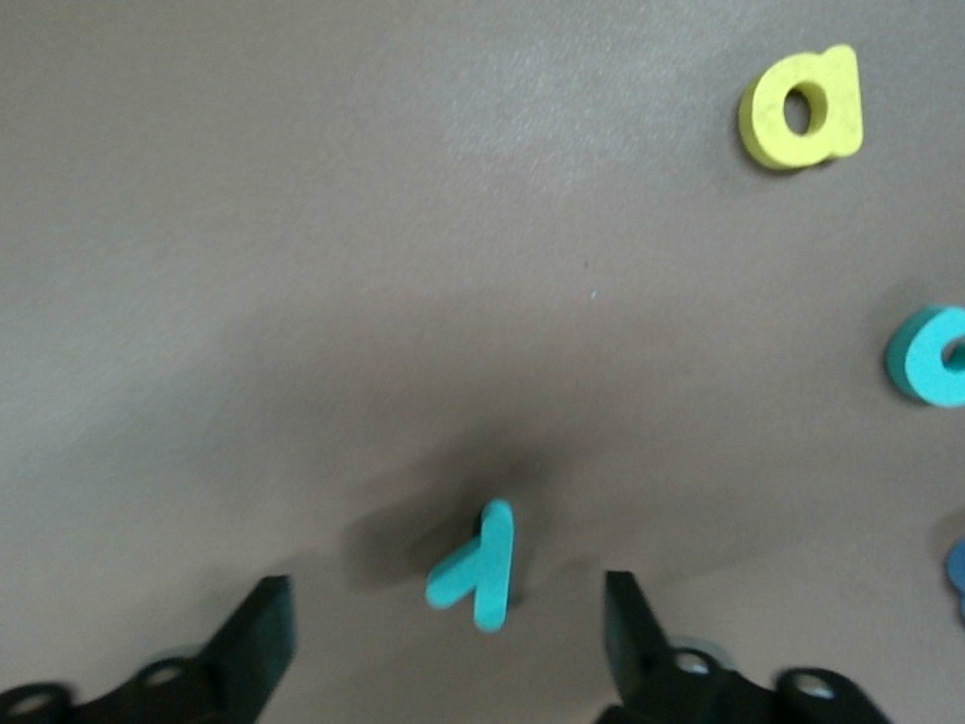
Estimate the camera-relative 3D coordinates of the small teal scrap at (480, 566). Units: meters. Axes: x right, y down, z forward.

(-0.002, 0.053, 0.157)

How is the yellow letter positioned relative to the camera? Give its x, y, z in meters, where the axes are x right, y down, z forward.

(0.078, -0.067, 0.134)

